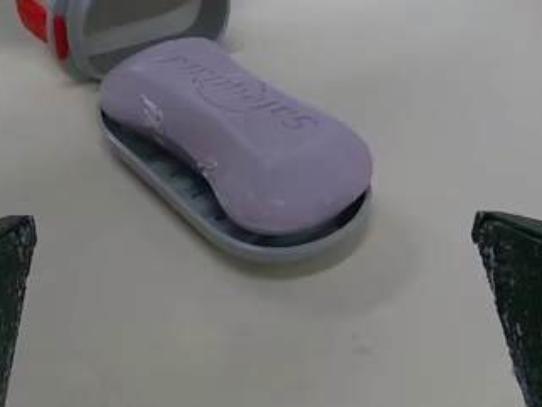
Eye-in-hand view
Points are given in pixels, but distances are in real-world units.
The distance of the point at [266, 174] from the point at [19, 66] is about 13.7 cm.
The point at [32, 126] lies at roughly 22.8 cm from the camera.
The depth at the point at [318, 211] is 17.5 cm.
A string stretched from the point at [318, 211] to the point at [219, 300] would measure 3.6 cm.
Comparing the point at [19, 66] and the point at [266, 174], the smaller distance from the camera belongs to the point at [266, 174].
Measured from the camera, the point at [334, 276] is 18.8 cm away.
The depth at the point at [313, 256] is 19.3 cm.
